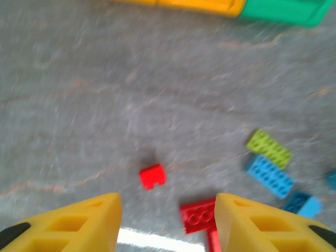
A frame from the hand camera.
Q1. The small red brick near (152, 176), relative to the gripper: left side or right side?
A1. left

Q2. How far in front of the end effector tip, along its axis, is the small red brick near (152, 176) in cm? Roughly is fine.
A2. 14

